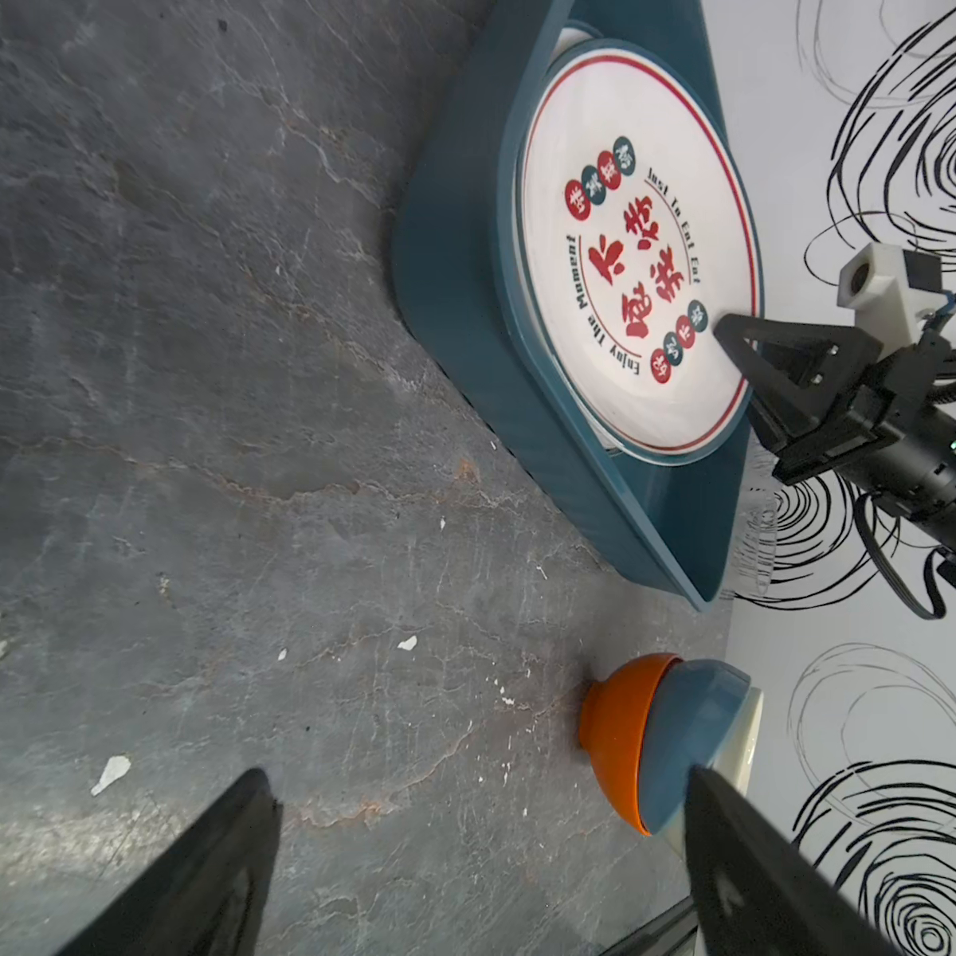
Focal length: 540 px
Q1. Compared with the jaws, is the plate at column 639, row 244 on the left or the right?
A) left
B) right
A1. B) right

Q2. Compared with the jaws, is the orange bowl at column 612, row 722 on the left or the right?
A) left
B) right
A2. B) right

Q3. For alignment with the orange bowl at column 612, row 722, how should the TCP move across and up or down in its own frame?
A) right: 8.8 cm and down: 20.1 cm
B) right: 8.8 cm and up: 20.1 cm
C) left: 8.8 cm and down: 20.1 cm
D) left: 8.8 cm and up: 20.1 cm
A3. A) right: 8.8 cm and down: 20.1 cm

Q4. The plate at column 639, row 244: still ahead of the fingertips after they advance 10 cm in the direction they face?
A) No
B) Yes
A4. B) Yes

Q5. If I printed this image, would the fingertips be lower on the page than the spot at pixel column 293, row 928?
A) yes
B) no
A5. B) no

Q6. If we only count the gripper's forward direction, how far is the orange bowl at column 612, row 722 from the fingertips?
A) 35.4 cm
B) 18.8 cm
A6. B) 18.8 cm

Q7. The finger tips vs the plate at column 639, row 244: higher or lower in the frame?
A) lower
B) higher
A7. A) lower

